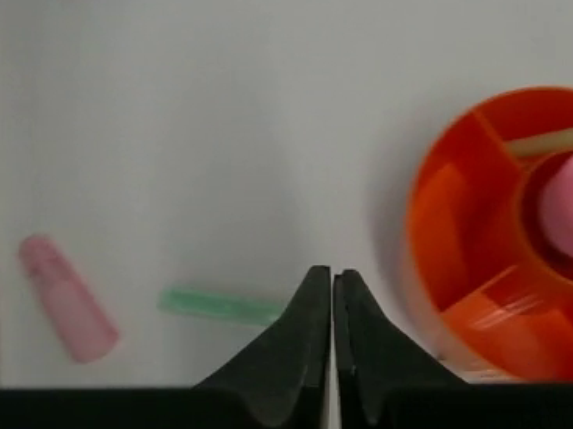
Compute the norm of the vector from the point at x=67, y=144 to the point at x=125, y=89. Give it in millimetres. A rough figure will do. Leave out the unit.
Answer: 51
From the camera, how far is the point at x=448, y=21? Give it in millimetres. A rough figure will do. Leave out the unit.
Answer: 412
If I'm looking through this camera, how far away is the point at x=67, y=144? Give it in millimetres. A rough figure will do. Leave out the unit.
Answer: 403
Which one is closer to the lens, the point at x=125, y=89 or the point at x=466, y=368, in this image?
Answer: point at x=466, y=368
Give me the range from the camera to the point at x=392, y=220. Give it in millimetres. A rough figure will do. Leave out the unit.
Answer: 375
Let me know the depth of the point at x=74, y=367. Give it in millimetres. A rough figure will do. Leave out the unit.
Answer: 363
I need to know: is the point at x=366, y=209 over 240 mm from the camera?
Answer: yes
